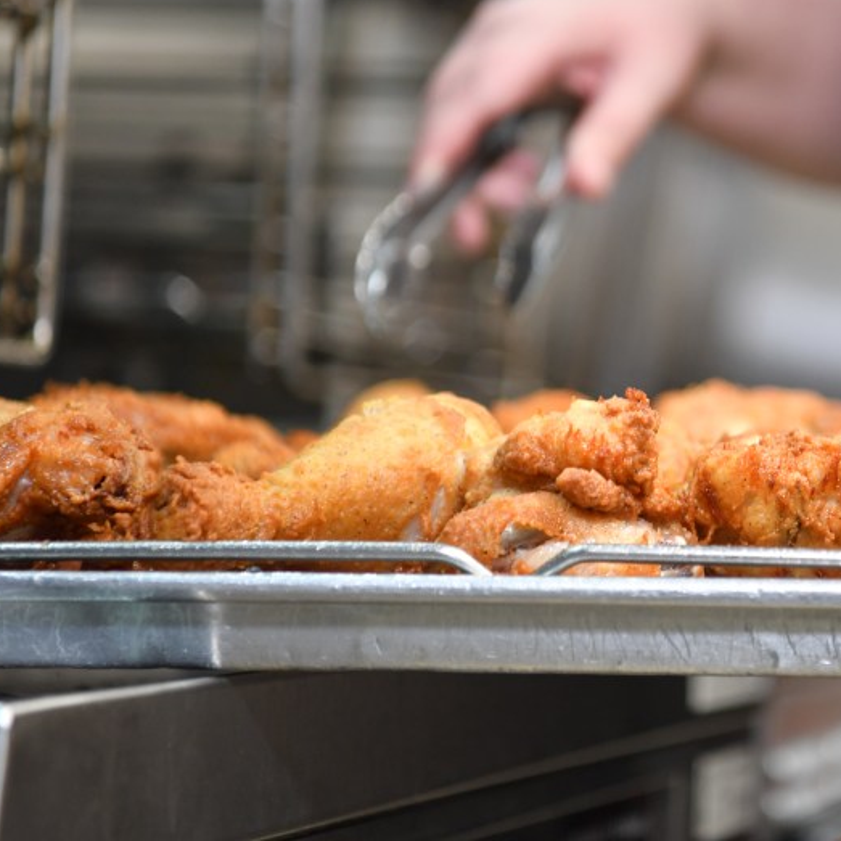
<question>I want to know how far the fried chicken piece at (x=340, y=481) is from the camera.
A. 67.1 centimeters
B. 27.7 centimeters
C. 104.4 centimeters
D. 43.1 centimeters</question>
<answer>A</answer>
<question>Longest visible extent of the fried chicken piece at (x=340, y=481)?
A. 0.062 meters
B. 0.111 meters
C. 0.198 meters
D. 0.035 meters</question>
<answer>B</answer>
